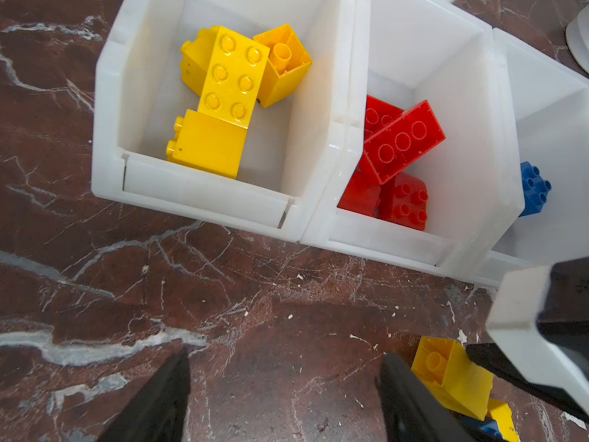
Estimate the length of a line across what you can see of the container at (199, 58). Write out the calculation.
Actual span ≈ 11.9 cm
Edges: (108, 38), (345, 92)
Apparent span = √((345 − 108)² + (92 − 38)²) = 243 px
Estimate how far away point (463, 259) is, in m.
0.22
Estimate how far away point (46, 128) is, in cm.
19.1
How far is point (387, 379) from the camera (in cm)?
9.0
